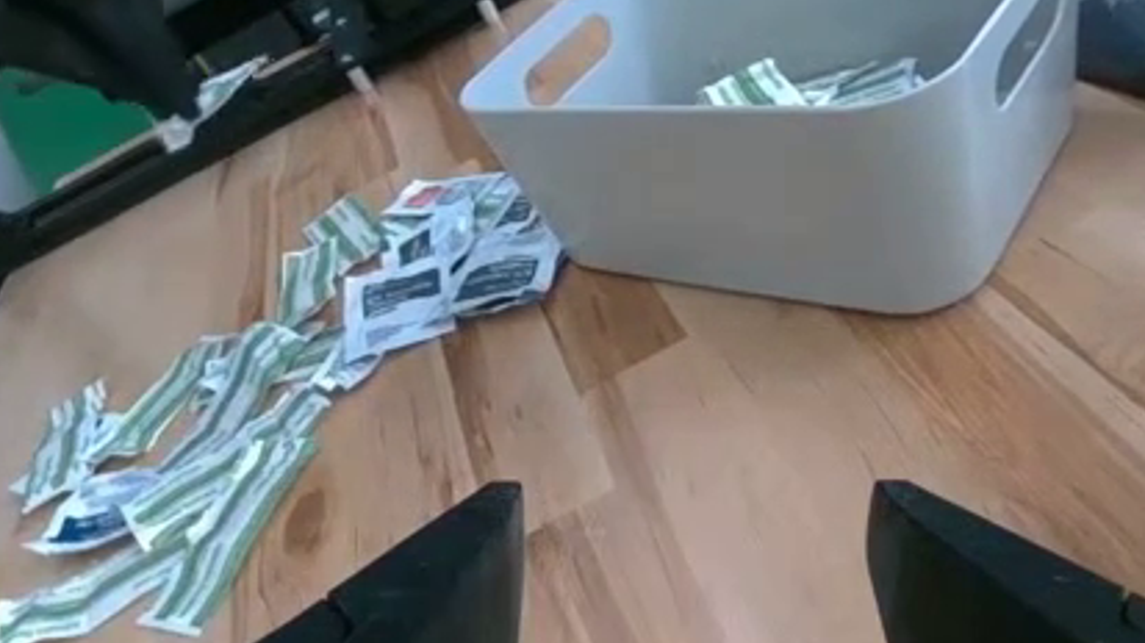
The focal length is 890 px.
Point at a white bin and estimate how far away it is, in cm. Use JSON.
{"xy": [838, 206], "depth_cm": 25.8}
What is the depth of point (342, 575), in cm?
30.1
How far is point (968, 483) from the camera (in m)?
0.23
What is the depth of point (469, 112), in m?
0.32
